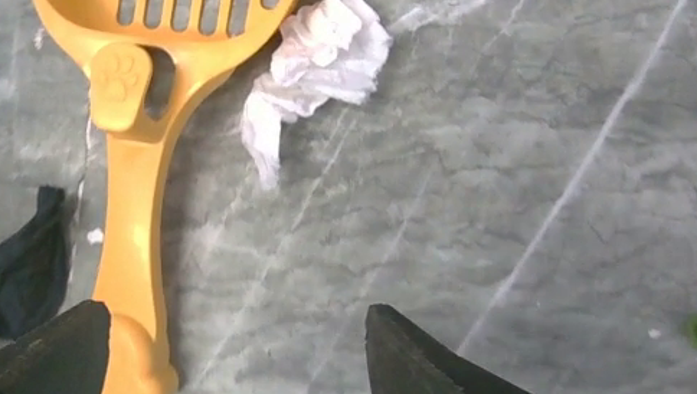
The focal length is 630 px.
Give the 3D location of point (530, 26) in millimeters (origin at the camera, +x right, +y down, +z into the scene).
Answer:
(61, -58, 228)

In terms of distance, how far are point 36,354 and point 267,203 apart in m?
0.14

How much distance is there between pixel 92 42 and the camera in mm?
202

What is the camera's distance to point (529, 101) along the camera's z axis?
0.745 ft

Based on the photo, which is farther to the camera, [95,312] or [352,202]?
[352,202]

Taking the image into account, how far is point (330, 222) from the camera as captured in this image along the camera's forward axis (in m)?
0.23

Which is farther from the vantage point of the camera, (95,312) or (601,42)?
(601,42)

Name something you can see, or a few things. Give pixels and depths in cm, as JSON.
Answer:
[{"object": "white wad", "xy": [313, 46], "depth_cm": 21.1}]

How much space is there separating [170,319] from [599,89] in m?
0.17

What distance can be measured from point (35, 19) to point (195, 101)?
3.37 inches

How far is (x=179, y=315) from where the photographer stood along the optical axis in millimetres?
229

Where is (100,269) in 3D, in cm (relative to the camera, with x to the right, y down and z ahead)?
(-9.0, 2.6, 21.4)

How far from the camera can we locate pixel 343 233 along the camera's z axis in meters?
0.23

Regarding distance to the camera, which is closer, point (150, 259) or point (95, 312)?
point (95, 312)

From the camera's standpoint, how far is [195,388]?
228 millimetres

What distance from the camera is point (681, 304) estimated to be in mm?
222

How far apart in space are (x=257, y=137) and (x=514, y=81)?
0.297 feet

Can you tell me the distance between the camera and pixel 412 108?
0.750 feet
